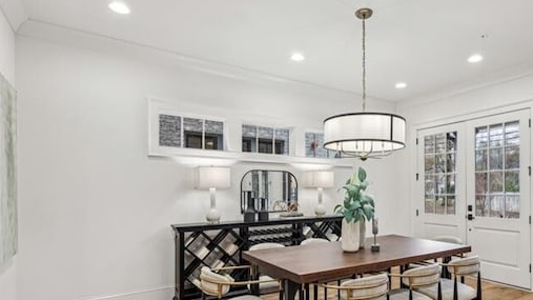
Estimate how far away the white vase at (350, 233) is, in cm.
302.9
